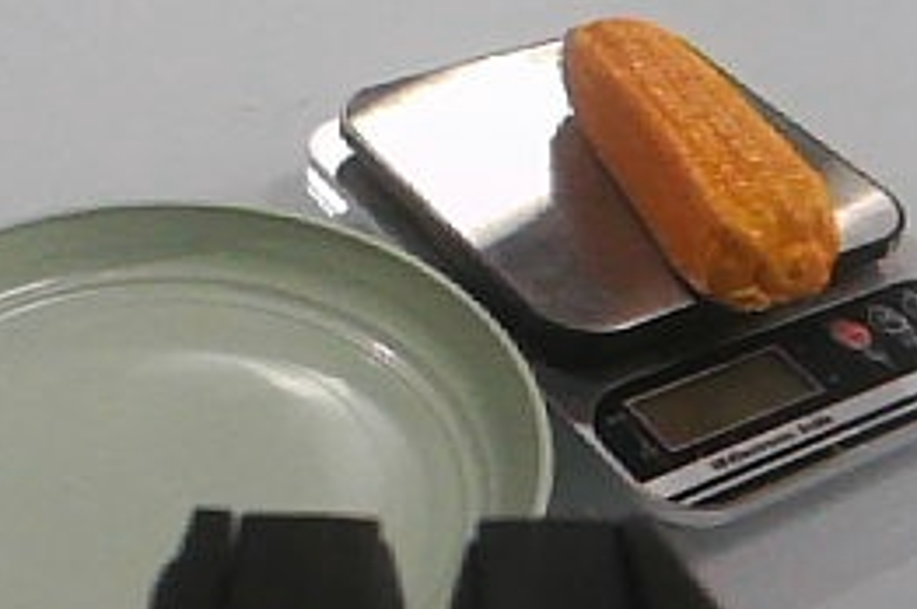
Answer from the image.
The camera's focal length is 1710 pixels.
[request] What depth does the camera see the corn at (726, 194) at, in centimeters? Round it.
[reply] That's 46 centimeters.
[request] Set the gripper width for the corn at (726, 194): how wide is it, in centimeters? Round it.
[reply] It measures about 4 centimeters.
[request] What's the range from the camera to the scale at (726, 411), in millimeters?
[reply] I'd estimate 463 millimeters.
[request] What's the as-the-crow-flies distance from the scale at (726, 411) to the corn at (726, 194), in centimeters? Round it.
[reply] About 6 centimeters, straight-line.
